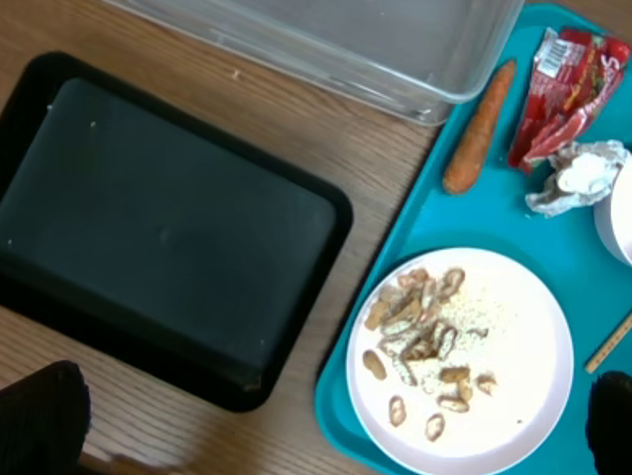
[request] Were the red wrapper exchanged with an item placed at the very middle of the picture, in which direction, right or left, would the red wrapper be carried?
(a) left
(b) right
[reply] a
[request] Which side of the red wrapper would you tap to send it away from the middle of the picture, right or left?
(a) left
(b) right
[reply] a
